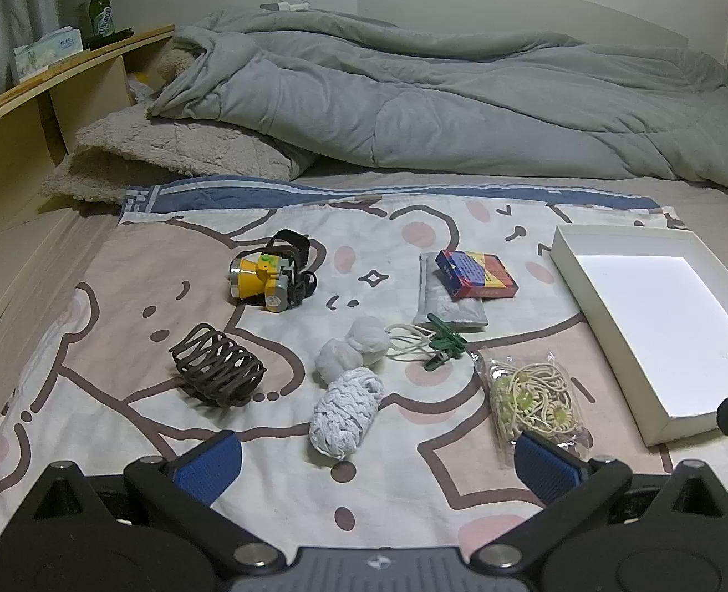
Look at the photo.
| estimated depth of the beige pillow at x=168, y=155 | 0.618 meters. |
| closest between the yellow headlamp at x=268, y=279 and the rumpled grey duvet at x=463, y=100 | The yellow headlamp. |
| the red-blue card box at x=476, y=281 camera depth | 0.452 meters. |
| viewer distance to the green clip at x=442, y=347 | 0.398 meters. |
| the spot at x=253, y=59 observed depth | 0.665 meters. |
| the grey pouch at x=447, y=302 z-depth | 0.458 meters. |
